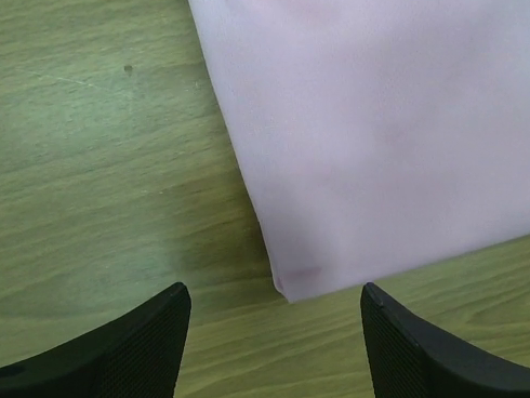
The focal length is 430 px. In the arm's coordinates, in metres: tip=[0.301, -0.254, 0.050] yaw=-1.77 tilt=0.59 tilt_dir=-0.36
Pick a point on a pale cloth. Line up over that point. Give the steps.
Pale cloth: pixel (419, 120)
Where the gripper would land: (267, 259)
Gap right in the picture ≈ 0.060 m
Gap up in the picture ≈ 0.058 m
Picture right, in the arm's axes = (cos(yaw), sin(yaw)) = (cos(-1.77), sin(-1.77)) = (-0.198, -0.980)
Picture up, in the arm's axes = (-sin(yaw), cos(yaw)) = (0.980, -0.198)
Move = gap right × picture right + gap up × picture up = 0.060 × (-0.198, -0.980) + 0.058 × (0.980, -0.198) = (0.045, -0.070) m
New position = tip + move = (0.301, -0.254) + (0.045, -0.070) = (0.346, -0.324) m
Distance to move = √(0.045² + (-0.070)²) = 0.083 m
Lined up already (within 0.02 m)? 0.083 ≥ 0.02, so no
